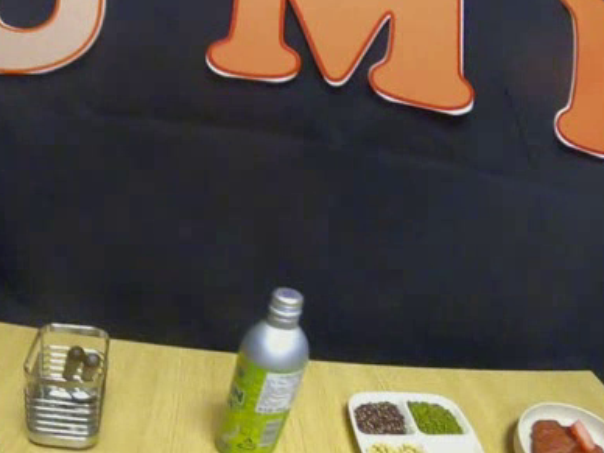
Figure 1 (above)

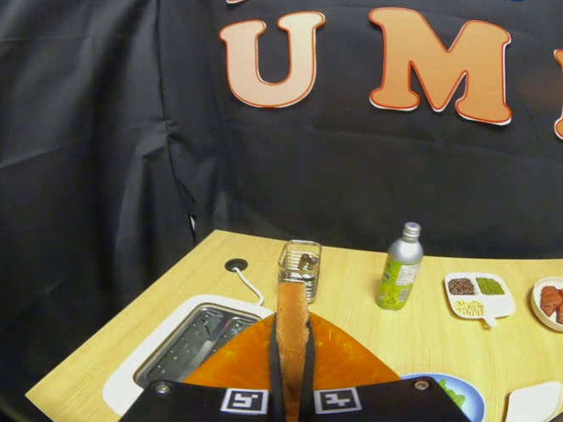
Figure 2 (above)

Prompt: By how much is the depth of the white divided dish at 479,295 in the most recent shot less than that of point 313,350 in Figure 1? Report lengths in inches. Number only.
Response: 13

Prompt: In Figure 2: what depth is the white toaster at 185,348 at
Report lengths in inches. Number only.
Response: 10

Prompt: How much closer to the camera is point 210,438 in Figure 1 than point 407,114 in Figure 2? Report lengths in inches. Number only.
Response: 4

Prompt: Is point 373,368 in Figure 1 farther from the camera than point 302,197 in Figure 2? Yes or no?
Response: no

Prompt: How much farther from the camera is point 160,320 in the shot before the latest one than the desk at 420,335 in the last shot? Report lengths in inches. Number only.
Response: 14

